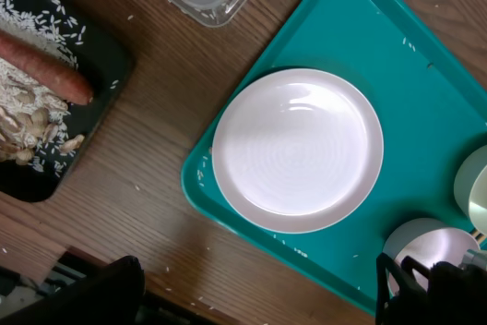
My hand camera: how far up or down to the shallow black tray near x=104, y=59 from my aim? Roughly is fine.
Looks like 4 centimetres up.
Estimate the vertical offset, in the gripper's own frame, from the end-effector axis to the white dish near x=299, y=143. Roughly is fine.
Go 5 centimetres down.
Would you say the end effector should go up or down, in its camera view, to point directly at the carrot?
It's up.
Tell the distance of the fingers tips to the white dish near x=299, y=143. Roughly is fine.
That's about 25 centimetres.
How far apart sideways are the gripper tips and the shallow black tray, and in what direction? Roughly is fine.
17 centimetres left, more or less.
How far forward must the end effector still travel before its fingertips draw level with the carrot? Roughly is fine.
20 centimetres more.
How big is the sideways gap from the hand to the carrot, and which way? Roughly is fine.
For the carrot: 21 centimetres left.
